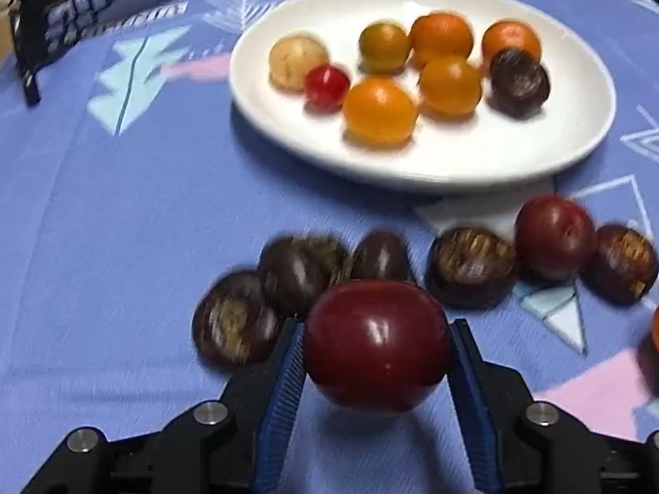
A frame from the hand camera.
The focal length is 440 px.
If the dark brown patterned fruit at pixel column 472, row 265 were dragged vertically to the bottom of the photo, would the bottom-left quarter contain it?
No.
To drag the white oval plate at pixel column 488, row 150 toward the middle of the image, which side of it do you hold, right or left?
Left.
